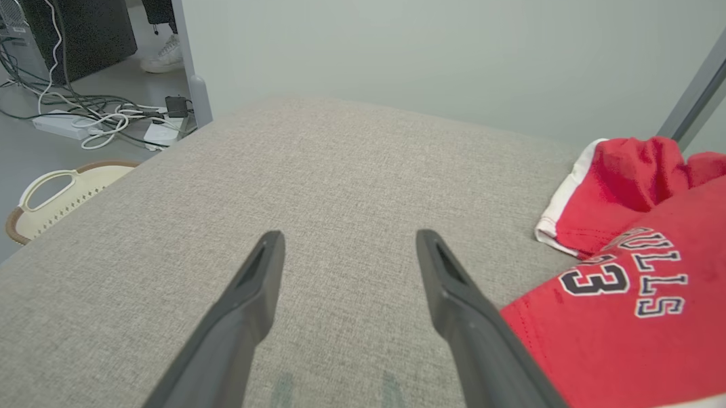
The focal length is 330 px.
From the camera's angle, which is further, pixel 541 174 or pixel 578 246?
pixel 541 174

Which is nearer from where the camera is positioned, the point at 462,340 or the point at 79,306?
the point at 462,340

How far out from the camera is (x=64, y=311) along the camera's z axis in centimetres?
17.1

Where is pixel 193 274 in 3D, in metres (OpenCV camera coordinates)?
(-0.099, 0.042, 0.192)

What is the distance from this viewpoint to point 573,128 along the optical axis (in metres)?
0.627

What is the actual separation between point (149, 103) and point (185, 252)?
4.607 ft

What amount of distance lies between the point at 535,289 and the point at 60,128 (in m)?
1.436

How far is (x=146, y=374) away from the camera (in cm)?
14.8

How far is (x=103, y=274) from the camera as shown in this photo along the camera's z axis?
19.1 centimetres

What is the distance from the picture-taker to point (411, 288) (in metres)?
0.188

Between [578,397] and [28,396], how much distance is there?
0.822 ft

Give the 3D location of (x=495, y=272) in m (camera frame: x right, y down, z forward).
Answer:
(0.081, 0.042, 0.201)

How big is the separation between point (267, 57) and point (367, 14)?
0.784 feet

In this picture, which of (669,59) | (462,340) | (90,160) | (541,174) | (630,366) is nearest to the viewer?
(462,340)

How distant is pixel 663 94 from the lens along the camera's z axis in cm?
55.8

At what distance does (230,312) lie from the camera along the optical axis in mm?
72

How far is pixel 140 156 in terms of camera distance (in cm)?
102.6
